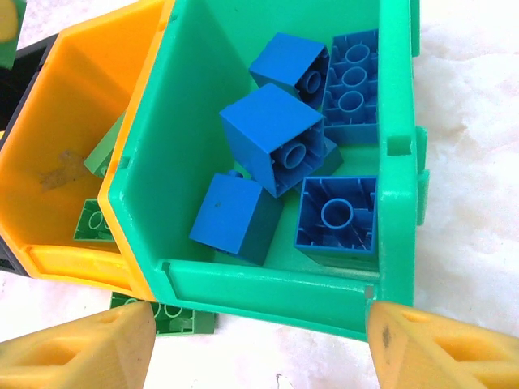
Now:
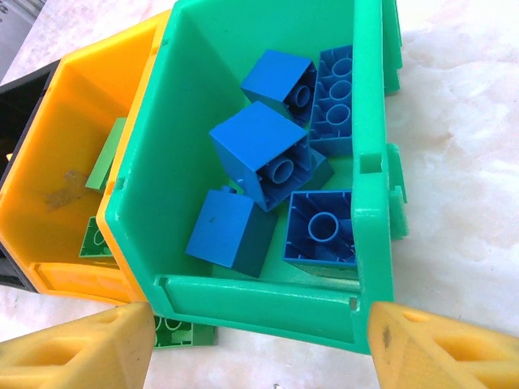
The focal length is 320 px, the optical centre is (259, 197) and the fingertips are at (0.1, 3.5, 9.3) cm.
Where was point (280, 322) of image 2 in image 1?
[290, 310]
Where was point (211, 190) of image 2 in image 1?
[217, 174]
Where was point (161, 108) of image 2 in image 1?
[170, 85]
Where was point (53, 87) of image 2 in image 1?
[50, 62]
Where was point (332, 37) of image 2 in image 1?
[346, 23]
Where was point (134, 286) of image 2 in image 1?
[134, 270]
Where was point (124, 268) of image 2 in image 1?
[125, 251]
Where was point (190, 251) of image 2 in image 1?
[194, 236]
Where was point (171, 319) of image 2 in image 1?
[172, 305]
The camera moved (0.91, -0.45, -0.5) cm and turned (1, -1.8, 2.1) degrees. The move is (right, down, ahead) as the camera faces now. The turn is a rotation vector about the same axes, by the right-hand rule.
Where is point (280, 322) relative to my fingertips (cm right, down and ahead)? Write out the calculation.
Match in image 1: (290, 310)
Lens distortion: small
Without the rotation = (290, 310) rotated by (-1, 1.8, -2.1) degrees = (305, 315)
Parallax in x = 305 - 280 = 25 px
Pixels from centre = 305 - 259 = 46 px
Depth = (focal length * move right - pixels from centre * move ahead) / parallax = (320 * 0.91 - 46 * (-0.5)) / 25 = (291.2 - (-23)) / 25 = 314.2 / 25 = 12.6 cm
Right of the camera = (x - centre x) * depth / focal length = (280 - 259) * 12.6 / 320 = 0.8 cm
Down from the camera = (y - centre y) * depth / focal length = (322 - 197) * 12.6 / 320 = 4.9 cm
Offset = (right, down, depth) - fingertips = (0.8, 4.9, 12.6) - (0.1, 3.5, 9.3) = (0.7, 1.4, 3.3) cm
Between the fingers? no
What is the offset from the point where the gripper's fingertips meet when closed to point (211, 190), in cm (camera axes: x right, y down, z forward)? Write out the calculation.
Match in image 1: (217, 174)
Lens distortion: small
Without the rotation = (217, 174) rotated by (-1, 1.8, -2.1) degrees = (227, 181)
Parallax in x = 227 - 211 = 16 px
Pixels from centre = 227 - 259 = -32 px
Depth = (focal length * move right - pixels from centre * move ahead) / parallax = (320 * 0.91 - (-32) * (-0.5)) / 16 = (291.2 - 16) / 16 = 275.2 / 16 = 17.2 cm
Right of the camera = (x - centre x) * depth / focal length = (211 - 259) * 17.2 / 320 = -2.6 cm
Down from the camera = (y - centre y) * depth / focal length = (190 - 197) * 17.2 / 320 = -0.4 cm
Offset = (right, down, depth) - fingertips = (-2.6, -0.4, 17.2) - (0.1, 3.5, 9.3) = (-2.7, -3.9, 7.9) cm
Between the fingers? no
